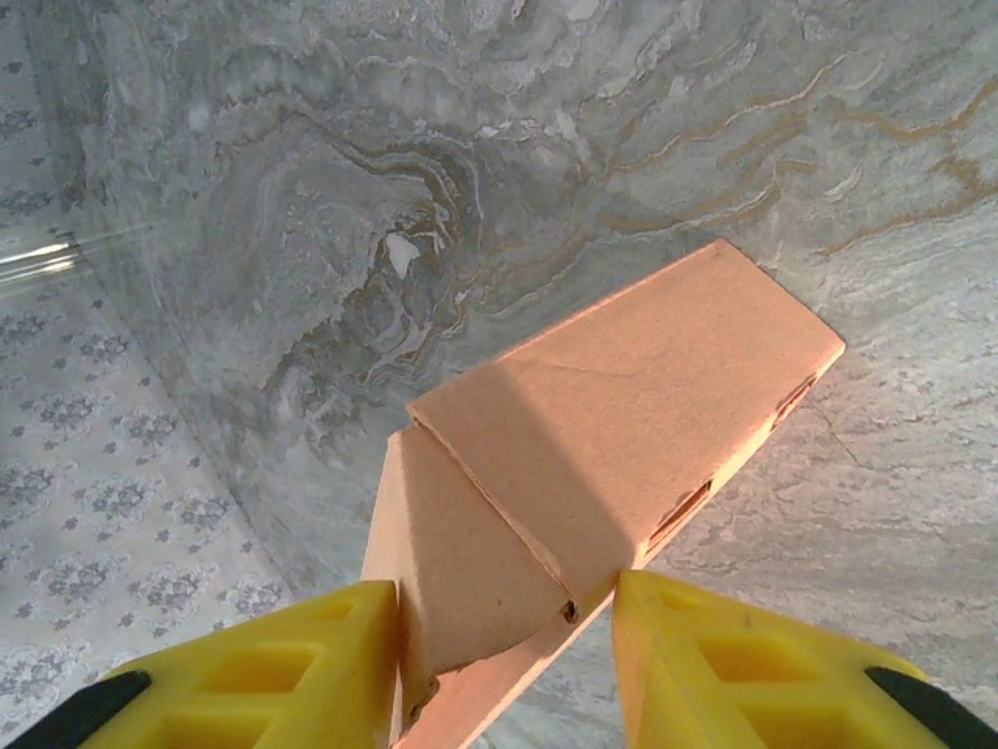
Q1. What's the distance between the gripper's fingertips and the salmon-coloured cardboard paper box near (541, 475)?
A1. 0.8 inches

